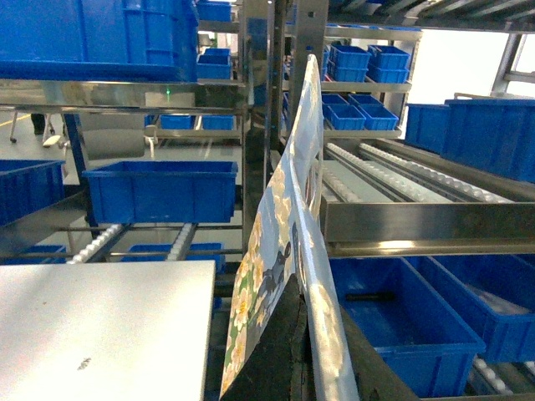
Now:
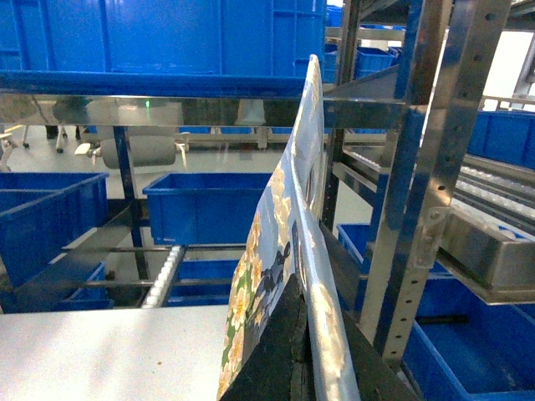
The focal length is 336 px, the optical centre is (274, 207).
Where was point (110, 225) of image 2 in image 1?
[60, 206]
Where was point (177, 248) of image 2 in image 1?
[115, 226]
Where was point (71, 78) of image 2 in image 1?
out of view
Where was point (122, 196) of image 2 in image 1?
[77, 182]
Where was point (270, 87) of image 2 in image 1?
[129, 72]
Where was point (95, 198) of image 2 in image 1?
[49, 182]
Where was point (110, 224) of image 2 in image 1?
[60, 205]
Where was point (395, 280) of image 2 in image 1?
hidden
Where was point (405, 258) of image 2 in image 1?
hidden
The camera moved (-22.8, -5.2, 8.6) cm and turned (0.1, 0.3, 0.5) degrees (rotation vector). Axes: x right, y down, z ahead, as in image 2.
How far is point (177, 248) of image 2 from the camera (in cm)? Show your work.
Match in image 1: (115, 226)
Lens distortion: small
With the camera's turn undone = (115, 226) rotated by (-0.1, -0.3, -0.5) degrees = (113, 228)
Parallax in x = 113 - 177 = -64 px
Pixels from centre = 113 - 274 = -161 px
Depth = (focal length * move right - pixels from centre * move ahead) / parallax = (336 * (-22.8) - (-161) * 8.6) / (-64) = (-7660.8 - (-1384.6)) / (-64) = -6276.2 / (-64) = 98.1 cm
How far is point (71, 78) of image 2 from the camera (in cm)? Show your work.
Match in image 1: out of view, so can't triangulate
Estimated depth: about 40.1 cm
